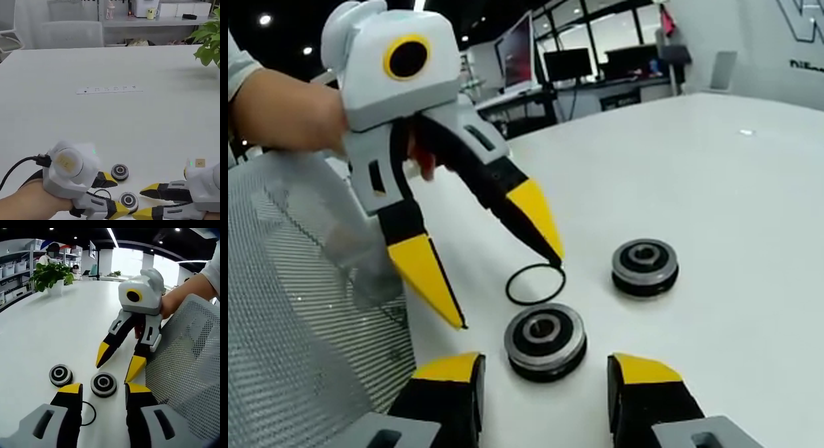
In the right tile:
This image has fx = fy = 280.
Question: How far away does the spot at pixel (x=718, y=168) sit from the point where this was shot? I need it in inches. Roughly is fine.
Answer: 11 in

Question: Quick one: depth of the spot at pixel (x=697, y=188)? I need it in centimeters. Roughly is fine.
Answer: 25 cm

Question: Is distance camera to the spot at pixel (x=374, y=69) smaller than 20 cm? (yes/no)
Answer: yes

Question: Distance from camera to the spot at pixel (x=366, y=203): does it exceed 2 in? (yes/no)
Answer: yes

